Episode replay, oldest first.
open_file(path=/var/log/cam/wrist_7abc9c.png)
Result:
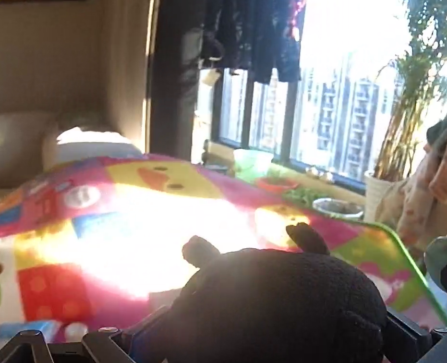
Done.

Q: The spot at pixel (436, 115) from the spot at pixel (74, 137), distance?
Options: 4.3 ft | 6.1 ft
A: 6.1 ft
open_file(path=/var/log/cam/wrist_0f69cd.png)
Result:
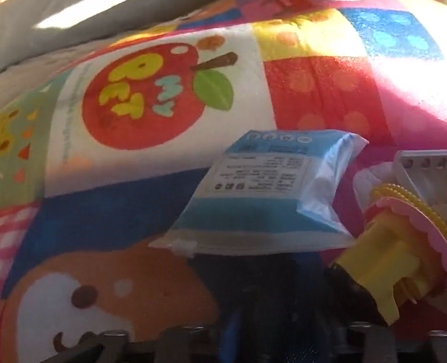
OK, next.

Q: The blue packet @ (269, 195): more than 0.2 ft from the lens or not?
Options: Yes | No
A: Yes
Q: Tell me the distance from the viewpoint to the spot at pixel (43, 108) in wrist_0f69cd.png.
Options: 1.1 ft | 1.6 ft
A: 1.1 ft
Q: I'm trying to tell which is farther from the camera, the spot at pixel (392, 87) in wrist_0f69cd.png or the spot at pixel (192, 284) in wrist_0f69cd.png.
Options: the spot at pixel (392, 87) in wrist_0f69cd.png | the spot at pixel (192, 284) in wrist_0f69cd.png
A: the spot at pixel (392, 87) in wrist_0f69cd.png
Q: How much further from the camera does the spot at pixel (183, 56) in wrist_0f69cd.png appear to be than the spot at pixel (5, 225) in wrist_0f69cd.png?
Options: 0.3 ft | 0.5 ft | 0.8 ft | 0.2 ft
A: 0.2 ft
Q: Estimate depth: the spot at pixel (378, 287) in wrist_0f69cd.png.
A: 0.4 ft.
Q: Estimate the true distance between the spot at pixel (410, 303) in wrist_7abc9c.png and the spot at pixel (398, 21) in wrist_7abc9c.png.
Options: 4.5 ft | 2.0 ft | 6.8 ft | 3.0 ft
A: 6.8 ft
